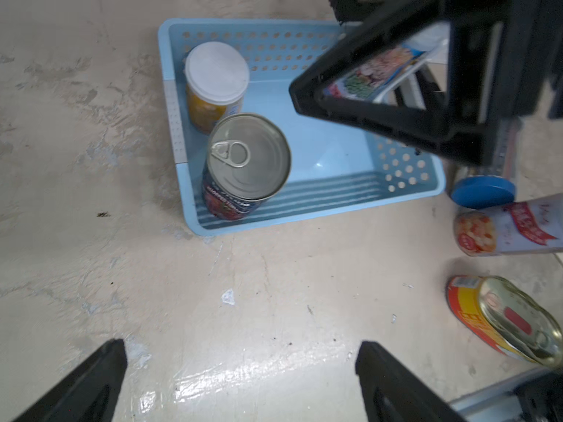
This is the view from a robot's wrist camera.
Must the jaws be moved left so they line up with the white-lidded can at (217, 72)?
Yes
how far away is the blue cap from the camera in this shot
Tell me briefly.
Approximately 0.352 m.
How big is the sideways gap from the hand to the blue cap, and which way? Tell me briefly.
0.334 m to the right, more or less.
Gripper needs to go left or right to reach the blue basket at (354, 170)? Tell me briefly.
Right.
